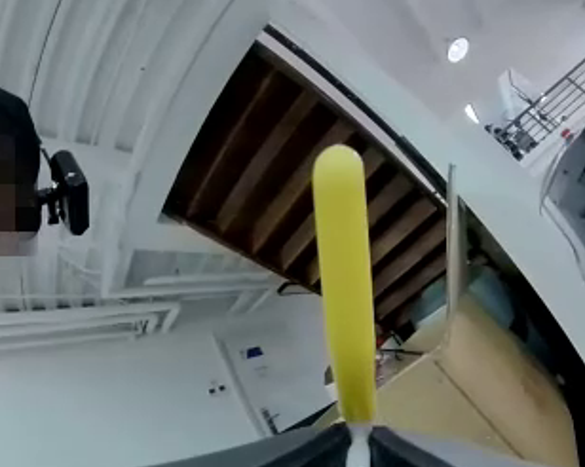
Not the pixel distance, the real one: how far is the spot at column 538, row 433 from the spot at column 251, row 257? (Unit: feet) 6.6 feet
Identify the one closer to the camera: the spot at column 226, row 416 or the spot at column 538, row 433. The spot at column 538, row 433
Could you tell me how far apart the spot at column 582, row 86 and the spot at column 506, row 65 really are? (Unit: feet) 5.0 feet
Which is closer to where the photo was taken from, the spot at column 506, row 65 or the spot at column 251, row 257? The spot at column 251, row 257
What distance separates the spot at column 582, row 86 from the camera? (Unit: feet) 11.4 feet
